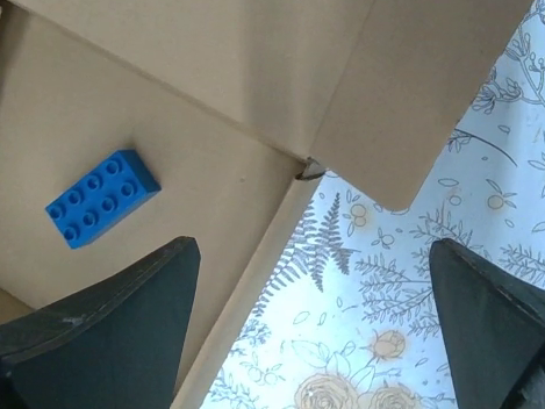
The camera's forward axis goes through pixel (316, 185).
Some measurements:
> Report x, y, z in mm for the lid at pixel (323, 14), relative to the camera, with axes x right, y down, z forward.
[3, -69, 203]
